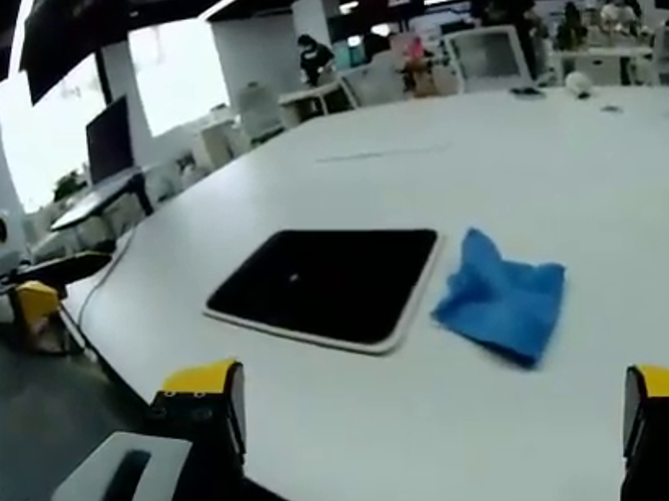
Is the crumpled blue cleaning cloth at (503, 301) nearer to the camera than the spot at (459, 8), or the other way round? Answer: The crumpled blue cleaning cloth at (503, 301)
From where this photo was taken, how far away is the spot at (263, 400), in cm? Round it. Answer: ~24 cm
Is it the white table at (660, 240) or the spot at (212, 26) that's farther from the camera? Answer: The spot at (212, 26)
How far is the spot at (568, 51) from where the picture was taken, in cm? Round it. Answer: ~210 cm
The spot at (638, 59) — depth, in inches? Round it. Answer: ~61 in
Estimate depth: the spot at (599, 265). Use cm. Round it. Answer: ~23 cm
